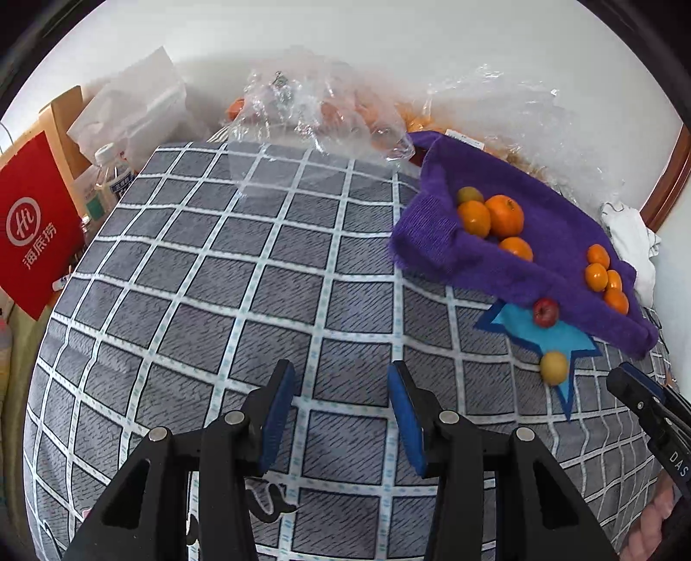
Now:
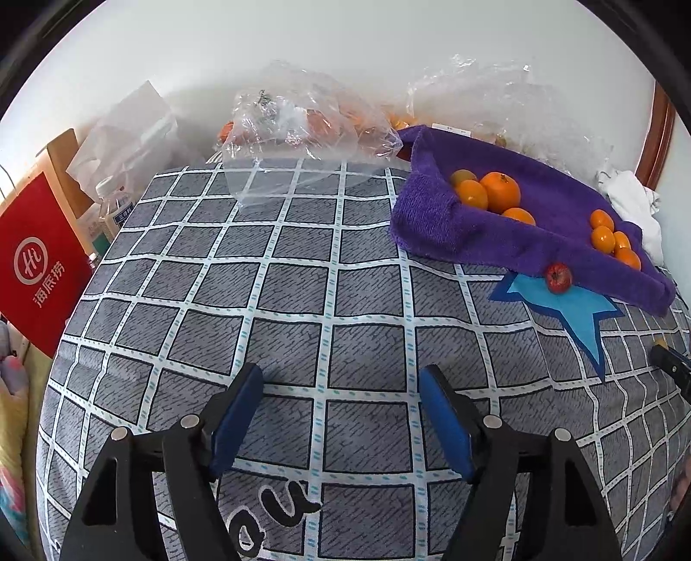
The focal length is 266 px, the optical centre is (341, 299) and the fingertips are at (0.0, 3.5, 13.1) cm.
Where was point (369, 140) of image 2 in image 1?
[380, 141]
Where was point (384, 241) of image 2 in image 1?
[381, 254]
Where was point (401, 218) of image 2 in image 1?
[402, 236]
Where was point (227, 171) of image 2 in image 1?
[231, 154]
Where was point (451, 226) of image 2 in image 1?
[450, 252]
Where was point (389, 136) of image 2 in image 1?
[402, 141]
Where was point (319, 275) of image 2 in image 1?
[314, 284]
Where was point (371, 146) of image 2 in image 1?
[382, 148]
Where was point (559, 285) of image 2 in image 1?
[544, 321]
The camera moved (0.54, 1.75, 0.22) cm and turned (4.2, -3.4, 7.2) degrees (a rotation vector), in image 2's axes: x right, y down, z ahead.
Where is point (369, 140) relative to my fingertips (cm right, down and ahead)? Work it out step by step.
Same point in image 1: (380, 141)
Lens distortion: large, but it mostly cancels out here
With the camera's turn undone = (380, 141) rotated by (-4.2, 3.4, -7.2) degrees = (376, 161)
Shift in y = 161 − 140 = 21 px
Pixels from centre = 161 − 299 = -138 px
Depth = (focal length × move down − pixels from centre × move ahead) / shift = (266 × 1.75 − (-138) × 0.22) / 21 = (465.5 − (-30.36)) / 21 = 495.86 / 21 = 23.6 cm
Right of the camera ≈ 2.8 cm
Down from the camera ≈ -16.3 cm
Offset = (right, down, depth) − fingertips = (2.8, -16.3, 23.6) − (0.0, 3.5, 13.1) = (2.8, -19.8, 10.5) cm
Between the fingers? no
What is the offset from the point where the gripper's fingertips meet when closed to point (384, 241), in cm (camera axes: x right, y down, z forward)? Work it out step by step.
Same point in image 1: (381, 254)
Lens distortion: small
With the camera's turn undone = (381, 254) rotated by (-4.2, 3.4, -7.2) degrees = (392, 268)
Shift in y = 268 − 241 = 27 px
Pixels from centre = 268 − 299 = -31 px
Depth = (focal length × move down − pixels from centre × move ahead) / shift = (266 × 1.75 − (-31) × 0.22) / 27 = (465.5 − (-6.82)) / 27 = 472.32 / 27 = 17.5 cm
Right of the camera = (x − centre x) × depth / focal length = (384 − 341) × 17.5 / 266 = 2.8 cm
Down from the camera = (y − centre y) × depth / focal length = (241 − 299) × 17.5 / 266 = -3.8 cm
Offset = (right, down, depth) − fingertips = (2.8, -3.8, 17.5) − (0.0, 3.5, 13.1) = (2.8, -7.3, 4.4) cm
Between the fingers? no
